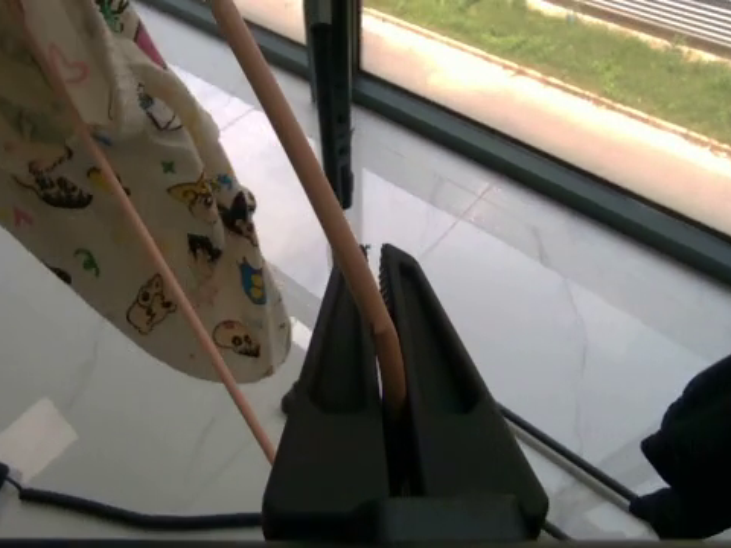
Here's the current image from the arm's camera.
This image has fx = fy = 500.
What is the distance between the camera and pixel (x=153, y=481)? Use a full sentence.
Looking through the camera, pixel (x=153, y=481) is about 850 mm away.

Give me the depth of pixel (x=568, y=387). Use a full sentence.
Seen from the camera, pixel (x=568, y=387) lies at a depth of 918 mm.

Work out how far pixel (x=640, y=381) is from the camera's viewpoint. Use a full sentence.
Relative to the camera, pixel (x=640, y=381) sits at a depth of 916 mm.

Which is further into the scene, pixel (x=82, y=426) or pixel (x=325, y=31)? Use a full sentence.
Of the pair pixel (x=82, y=426) and pixel (x=325, y=31), the one farther out is pixel (x=82, y=426).

